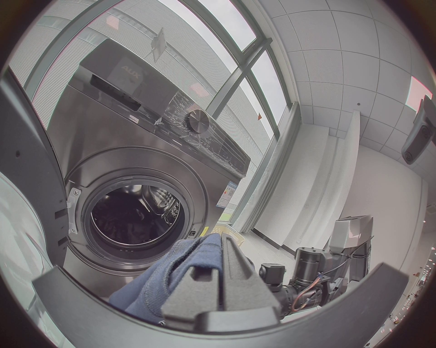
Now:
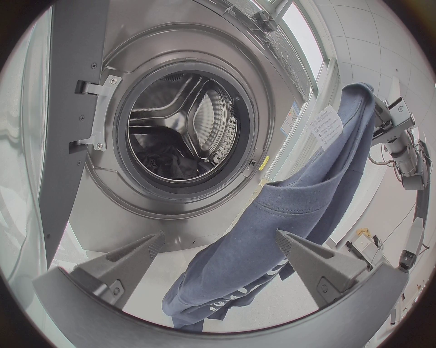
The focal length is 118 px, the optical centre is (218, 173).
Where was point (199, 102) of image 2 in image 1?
hidden
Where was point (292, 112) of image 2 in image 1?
[228, 189]
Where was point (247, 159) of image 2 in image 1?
[186, 232]
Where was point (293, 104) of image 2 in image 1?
[228, 183]
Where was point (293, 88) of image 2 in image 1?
[228, 173]
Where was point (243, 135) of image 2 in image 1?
[183, 214]
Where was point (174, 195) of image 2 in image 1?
[128, 260]
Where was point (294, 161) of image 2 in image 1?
[256, 202]
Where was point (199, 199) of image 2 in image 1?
[148, 261]
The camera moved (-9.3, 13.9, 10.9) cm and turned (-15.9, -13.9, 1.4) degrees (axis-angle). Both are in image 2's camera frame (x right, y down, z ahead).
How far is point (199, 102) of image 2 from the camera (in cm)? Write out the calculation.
Same point in image 1: hidden, so can't triangulate
Depth by eye ≈ 45.4 cm
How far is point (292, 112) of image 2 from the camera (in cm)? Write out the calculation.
Same point in image 1: (228, 189)
Lens distortion: too large to triangulate
Depth by eye ≈ 31.9 cm
